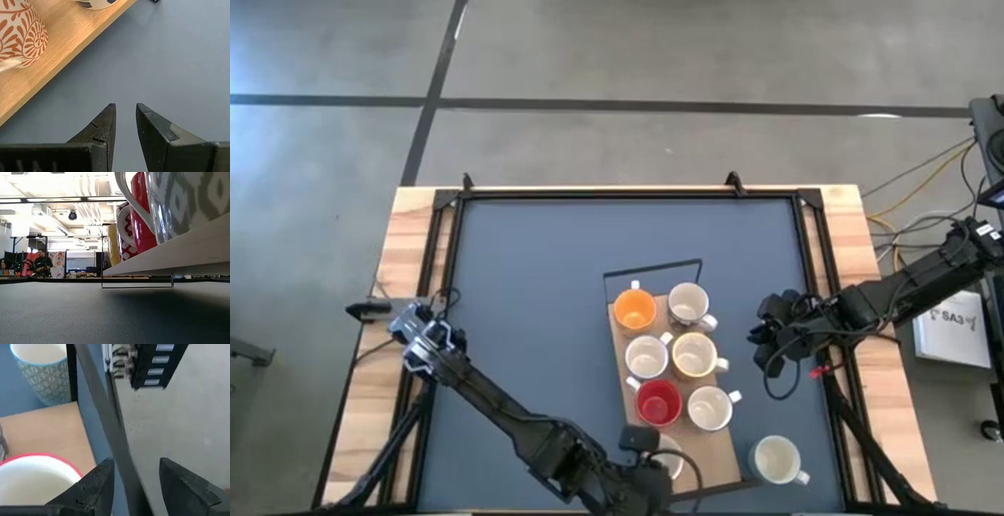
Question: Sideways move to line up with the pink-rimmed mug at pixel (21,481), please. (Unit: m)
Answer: 0.083 meters left

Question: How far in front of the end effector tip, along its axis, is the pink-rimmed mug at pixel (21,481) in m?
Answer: 0.026 meters

